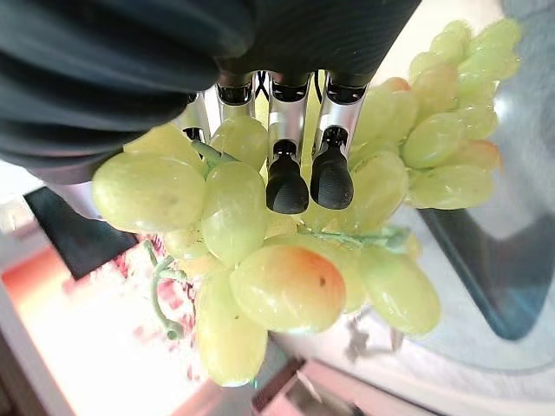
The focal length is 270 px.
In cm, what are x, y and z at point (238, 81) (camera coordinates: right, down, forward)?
(-0.9, -4.9, 9.5)

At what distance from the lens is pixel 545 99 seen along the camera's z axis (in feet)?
1.886

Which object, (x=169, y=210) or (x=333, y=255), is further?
(x=333, y=255)

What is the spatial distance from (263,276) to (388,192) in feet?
0.201

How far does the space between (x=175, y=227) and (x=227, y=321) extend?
3.3 centimetres

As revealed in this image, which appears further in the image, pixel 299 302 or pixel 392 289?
pixel 392 289

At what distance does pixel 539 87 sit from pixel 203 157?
0.818 meters

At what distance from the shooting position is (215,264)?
0.091 m

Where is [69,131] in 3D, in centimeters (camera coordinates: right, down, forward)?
(-2.8, -1.3, 3.9)

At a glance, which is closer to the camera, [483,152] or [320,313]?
[320,313]

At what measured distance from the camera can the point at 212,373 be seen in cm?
10.7

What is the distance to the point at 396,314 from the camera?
108 mm

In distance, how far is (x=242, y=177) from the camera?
3.32 inches

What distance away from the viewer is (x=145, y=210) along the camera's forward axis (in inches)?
2.72

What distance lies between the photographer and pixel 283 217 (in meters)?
0.105

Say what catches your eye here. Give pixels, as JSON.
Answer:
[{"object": "grapes", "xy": [277, 277]}]

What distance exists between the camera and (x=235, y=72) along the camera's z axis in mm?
77
